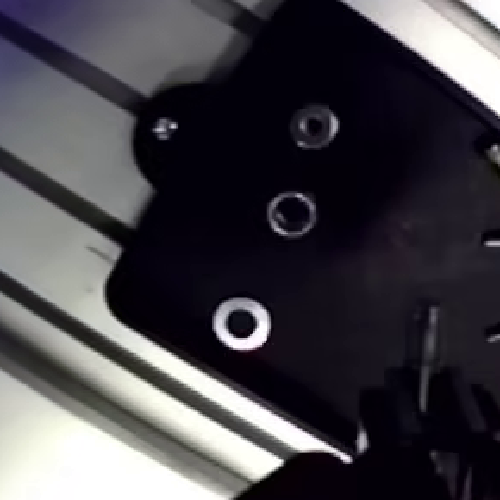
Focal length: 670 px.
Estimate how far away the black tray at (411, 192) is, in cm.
27.8
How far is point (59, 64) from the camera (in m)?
0.24
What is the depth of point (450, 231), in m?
0.26
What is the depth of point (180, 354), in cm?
26.7
